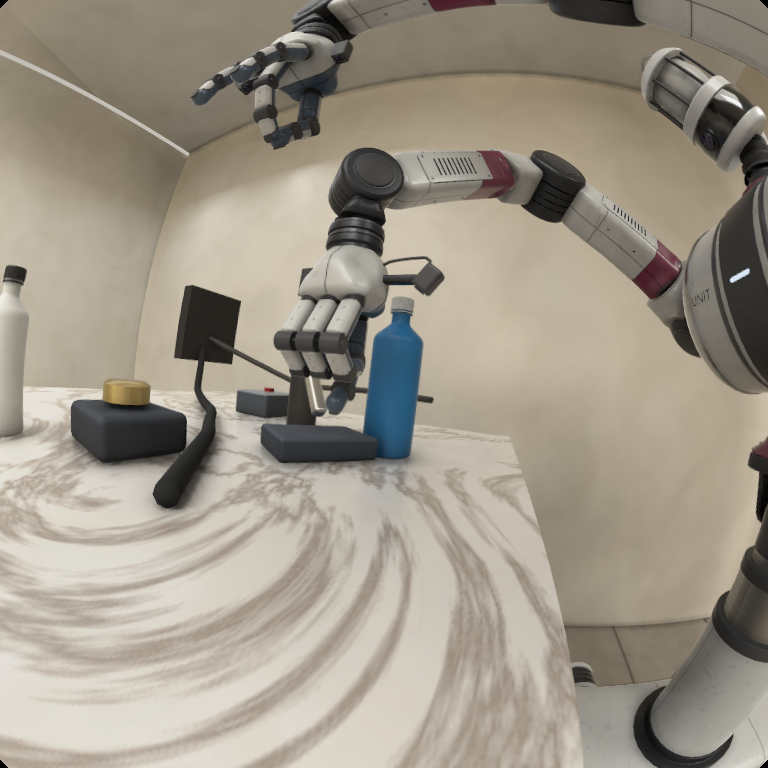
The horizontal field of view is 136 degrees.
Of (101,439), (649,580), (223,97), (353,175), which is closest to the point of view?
(101,439)

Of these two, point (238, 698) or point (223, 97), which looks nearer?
point (238, 698)

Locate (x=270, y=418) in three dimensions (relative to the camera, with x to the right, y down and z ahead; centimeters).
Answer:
(-23.2, 7.1, 63.2)

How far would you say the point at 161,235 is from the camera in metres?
2.019

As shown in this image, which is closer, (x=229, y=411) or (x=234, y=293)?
(x=229, y=411)

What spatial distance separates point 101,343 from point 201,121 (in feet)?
6.140

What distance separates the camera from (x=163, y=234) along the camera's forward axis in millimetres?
2008

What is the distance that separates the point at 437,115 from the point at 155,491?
1913 millimetres

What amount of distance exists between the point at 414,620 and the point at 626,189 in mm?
1697

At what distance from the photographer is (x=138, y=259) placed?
193.6cm

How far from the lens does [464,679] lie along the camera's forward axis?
0.258 ft

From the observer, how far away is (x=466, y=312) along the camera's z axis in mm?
1233

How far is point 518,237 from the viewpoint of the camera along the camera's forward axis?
116.3 centimetres

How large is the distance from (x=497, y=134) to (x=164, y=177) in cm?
260.0

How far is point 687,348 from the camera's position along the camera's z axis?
36.8 cm

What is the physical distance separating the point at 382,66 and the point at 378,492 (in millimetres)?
2197

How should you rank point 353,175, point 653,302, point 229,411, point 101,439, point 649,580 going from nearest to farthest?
1. point 101,439
2. point 353,175
3. point 653,302
4. point 229,411
5. point 649,580

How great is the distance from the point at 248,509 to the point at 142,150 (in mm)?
3079

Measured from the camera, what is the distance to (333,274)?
10.62 inches

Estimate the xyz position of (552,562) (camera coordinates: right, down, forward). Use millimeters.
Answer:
(695, 736, 1070)

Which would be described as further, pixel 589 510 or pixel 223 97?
pixel 223 97

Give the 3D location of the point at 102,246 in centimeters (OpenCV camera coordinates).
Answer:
(-208.2, -101.7, 159.8)

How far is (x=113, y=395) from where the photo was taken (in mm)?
241
